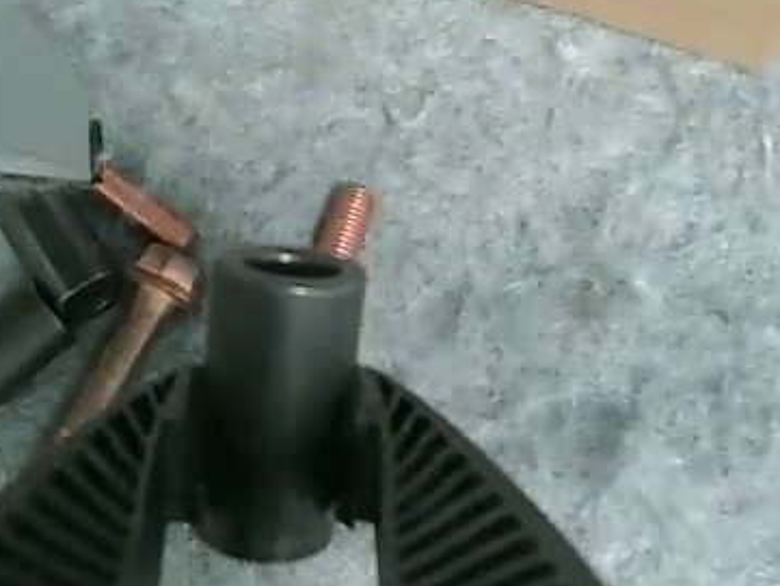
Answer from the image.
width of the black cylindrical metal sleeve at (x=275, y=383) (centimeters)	2.0
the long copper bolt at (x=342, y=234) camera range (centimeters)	22.3
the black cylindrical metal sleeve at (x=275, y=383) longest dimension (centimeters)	3.9
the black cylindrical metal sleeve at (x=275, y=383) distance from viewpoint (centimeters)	11.6
